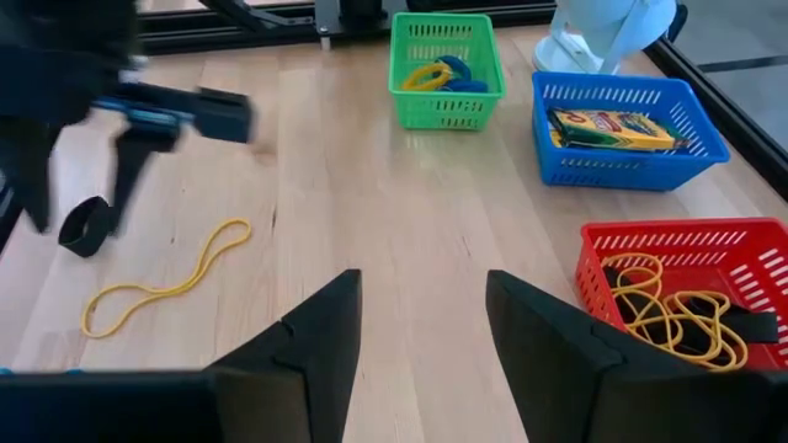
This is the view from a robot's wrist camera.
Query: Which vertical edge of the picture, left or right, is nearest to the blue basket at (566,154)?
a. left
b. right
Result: b. right
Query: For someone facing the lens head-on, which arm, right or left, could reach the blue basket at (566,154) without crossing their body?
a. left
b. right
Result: a. left
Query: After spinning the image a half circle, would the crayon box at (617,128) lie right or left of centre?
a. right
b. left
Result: b. left
